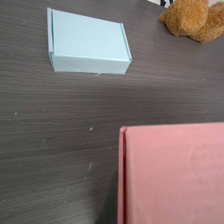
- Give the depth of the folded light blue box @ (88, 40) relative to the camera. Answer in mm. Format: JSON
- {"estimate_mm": 244}
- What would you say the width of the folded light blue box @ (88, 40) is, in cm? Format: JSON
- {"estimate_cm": 15.4}
